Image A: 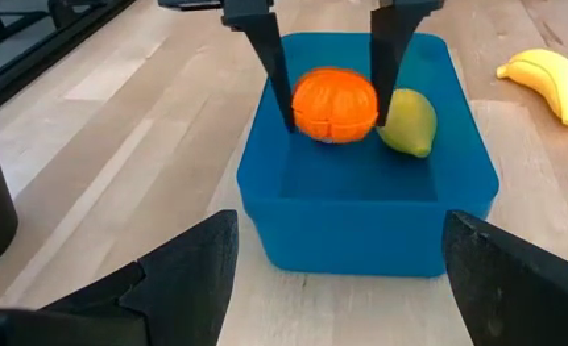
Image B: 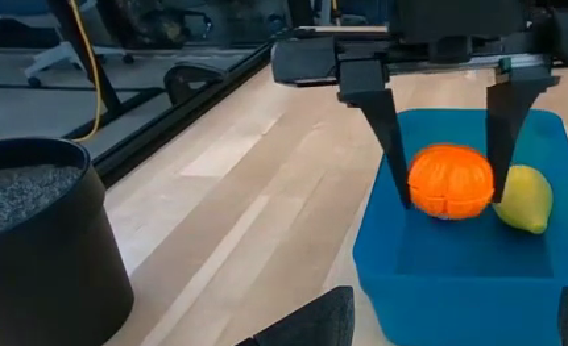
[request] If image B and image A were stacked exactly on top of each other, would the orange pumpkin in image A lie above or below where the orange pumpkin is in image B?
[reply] above
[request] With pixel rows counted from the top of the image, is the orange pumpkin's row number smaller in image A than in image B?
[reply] yes
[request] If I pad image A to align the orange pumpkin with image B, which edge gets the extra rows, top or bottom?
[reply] top
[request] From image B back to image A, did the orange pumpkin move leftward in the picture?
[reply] yes
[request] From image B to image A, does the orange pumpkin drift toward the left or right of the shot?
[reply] left
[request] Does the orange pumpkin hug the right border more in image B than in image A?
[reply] yes
